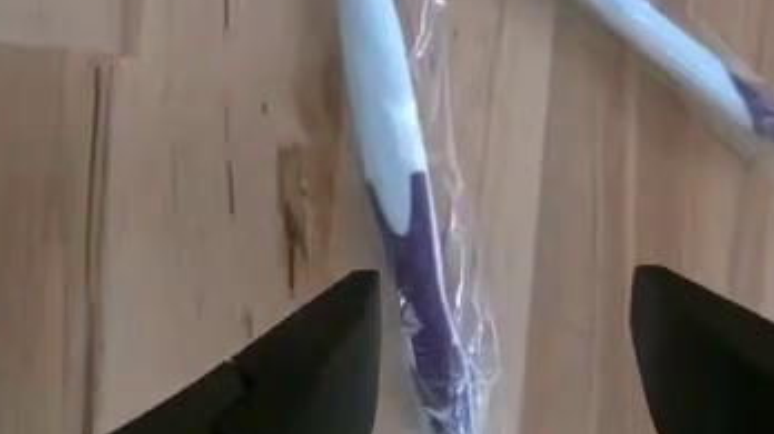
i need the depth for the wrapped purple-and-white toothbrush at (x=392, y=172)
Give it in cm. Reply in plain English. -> Approximately 14.7 cm.
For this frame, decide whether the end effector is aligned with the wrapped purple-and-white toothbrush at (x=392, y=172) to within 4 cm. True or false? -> true
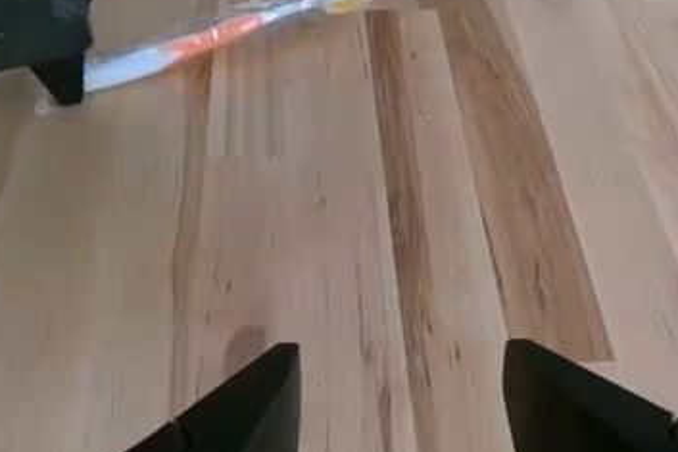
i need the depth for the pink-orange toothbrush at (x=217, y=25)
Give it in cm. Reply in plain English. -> Approximately 35.6 cm.
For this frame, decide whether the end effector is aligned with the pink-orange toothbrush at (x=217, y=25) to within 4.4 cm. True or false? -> false
